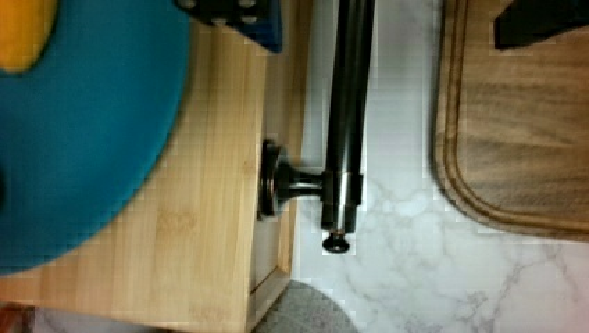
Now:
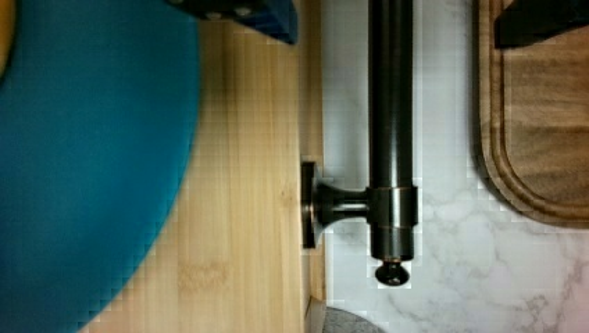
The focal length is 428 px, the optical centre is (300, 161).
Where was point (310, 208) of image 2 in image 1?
[271, 182]
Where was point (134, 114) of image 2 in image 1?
[137, 88]
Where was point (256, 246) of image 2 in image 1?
[220, 201]
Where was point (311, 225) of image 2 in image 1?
[270, 195]
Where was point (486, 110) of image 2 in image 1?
[442, 122]
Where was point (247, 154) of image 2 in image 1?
[221, 128]
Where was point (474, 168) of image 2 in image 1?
[430, 172]
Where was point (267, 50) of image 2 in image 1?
[245, 49]
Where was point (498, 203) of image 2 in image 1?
[446, 203]
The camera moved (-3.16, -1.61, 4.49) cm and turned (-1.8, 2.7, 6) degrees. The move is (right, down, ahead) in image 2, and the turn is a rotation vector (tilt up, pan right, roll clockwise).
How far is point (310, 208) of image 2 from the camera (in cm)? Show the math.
Same point in image 1: (271, 182)
Lens distortion: small
Without the rotation = (271, 182) rotated by (1.8, -2.7, -6) degrees = (252, 173)
Shift in x = 252 - 310 = -58 px
Pixels from centre = 252 - 300 = -48 px
Depth = (focal length * move right - pixels from centre * move ahead) / shift = (428 * (-3.16) - (-48) * 4.49) / (-58) = (-1352.48 - (-215.52)) / (-58) = -1136.96 / (-58) = 19.6 cm
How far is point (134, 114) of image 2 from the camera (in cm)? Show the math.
Same point in image 1: (137, 88)
Lens distortion: small
Without the rotation = (137, 88) rotated by (1.8, -2.7, -6) degrees = (105, 92)
Shift in x = 105 - 134 = -29 px
Pixels from centre = 105 - 300 = -195 px
Depth = (focal length * move right - pixels from centre * move ahead) / shift = (428 * (-3.16) - (-195) * 4.49) / (-29) = (-1352.48 - (-875.55)) / (-29) = -476.93 / (-29) = 16.4 cm
